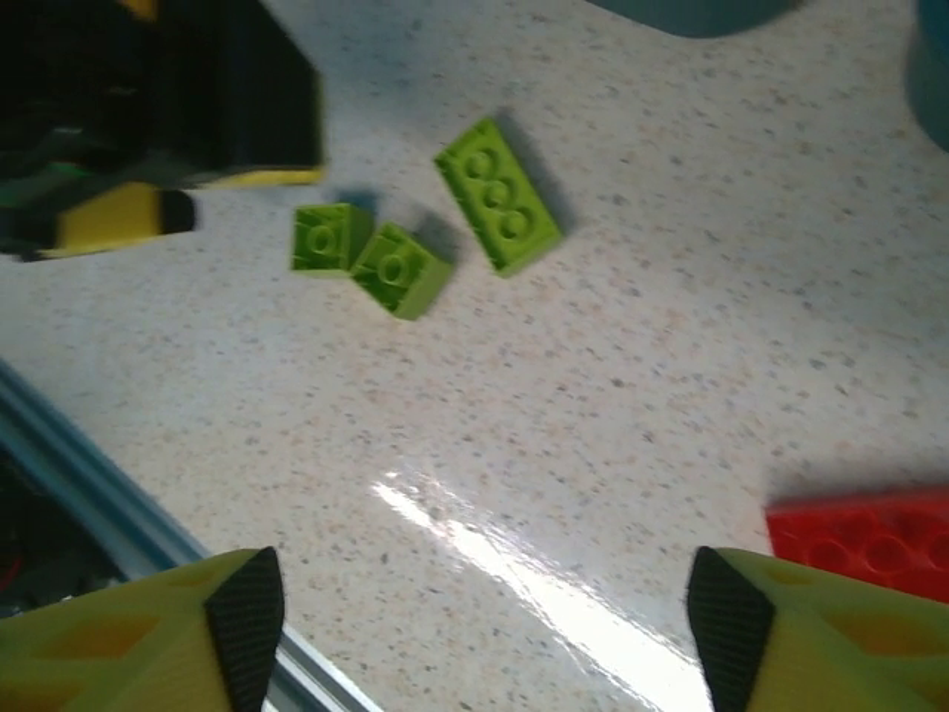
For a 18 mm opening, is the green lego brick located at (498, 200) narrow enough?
nope
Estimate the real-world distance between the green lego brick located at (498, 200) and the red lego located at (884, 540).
18.5 cm
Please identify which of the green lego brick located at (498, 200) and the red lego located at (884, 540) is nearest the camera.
the red lego
